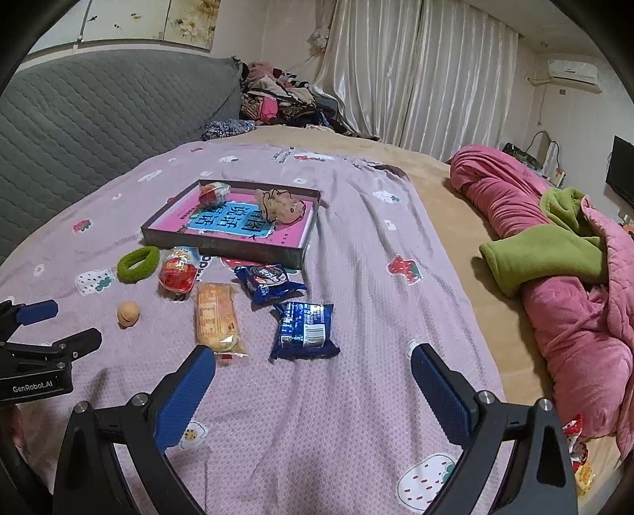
How far is the spot at pixel x=390, y=332 from me, looking through this camera in cm?
Answer: Roughly 27.3 cm.
What's the depth of the spot at pixel x=386, y=327 in this frame in cm?
Answer: Roughly 28.0 cm.
Find the depth of the spot at pixel x=422, y=111. (Unit: cm)
Answer: Roughly 201.6 cm.
Distance of the spot at pixel x=390, y=332 relative to the spot at pixel x=422, y=111 in cm?
Answer: Roughly 277.9 cm.
What's the z-distance of the spot at pixel x=347, y=100 from the camera in cm?
Answer: Roughly 206.7 cm.
